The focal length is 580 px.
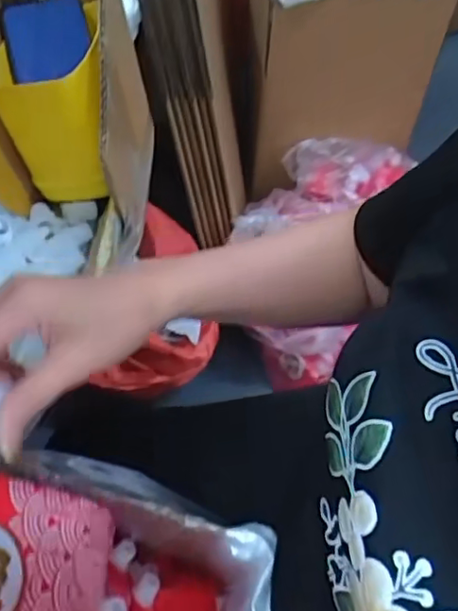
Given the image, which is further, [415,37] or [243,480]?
[415,37]

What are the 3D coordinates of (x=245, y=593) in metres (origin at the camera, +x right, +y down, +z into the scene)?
(0.012, 0.228, 0.485)

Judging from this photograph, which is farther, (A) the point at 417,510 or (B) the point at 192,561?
(B) the point at 192,561

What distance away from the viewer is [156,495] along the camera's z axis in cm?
54.3

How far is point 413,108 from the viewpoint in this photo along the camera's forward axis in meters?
1.291

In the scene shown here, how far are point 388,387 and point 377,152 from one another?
116.8cm

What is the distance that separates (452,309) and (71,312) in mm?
197

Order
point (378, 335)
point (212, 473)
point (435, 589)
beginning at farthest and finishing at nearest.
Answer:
point (212, 473) > point (378, 335) > point (435, 589)

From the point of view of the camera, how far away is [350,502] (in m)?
0.275

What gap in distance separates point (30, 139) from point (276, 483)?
42.7 centimetres

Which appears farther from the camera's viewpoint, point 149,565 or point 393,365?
point 149,565

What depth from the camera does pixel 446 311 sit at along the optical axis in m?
0.282

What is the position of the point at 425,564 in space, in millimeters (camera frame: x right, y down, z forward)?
(78, 102, 242)

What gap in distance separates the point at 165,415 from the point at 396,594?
0.431m

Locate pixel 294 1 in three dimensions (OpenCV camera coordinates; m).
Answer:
(0.126, -0.586, 1.069)

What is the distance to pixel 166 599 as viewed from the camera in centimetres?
56.6

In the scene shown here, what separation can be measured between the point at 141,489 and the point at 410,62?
1.066 m

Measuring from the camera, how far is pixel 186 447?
643 millimetres

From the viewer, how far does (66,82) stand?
44.9cm

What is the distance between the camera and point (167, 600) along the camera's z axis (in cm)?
56.6

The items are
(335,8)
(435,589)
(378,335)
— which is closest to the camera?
(435,589)

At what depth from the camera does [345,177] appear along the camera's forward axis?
1253mm

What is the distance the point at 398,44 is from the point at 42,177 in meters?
0.938
